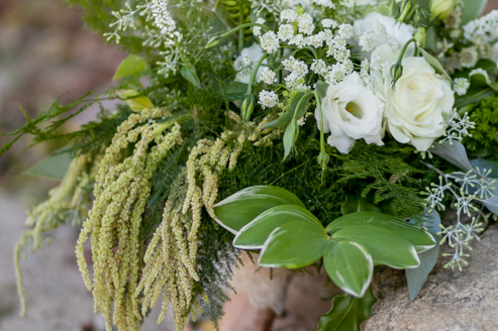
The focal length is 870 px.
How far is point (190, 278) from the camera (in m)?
0.678
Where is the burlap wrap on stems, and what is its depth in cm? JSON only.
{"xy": [252, 306], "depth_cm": 80.5}
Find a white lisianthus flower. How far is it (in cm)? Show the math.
Location: (412, 98)
Edges: (385, 44), (433, 141)
Span in the image = √((433 - 385)² + (141 - 44)²) = 108 px
Actual span ≈ 8.4 cm
Depth = focal length × actual span / span in the image = 870 × 8.4 / 108 = 67.7 cm
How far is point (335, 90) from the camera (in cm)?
67.4
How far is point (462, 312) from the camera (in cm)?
66.2
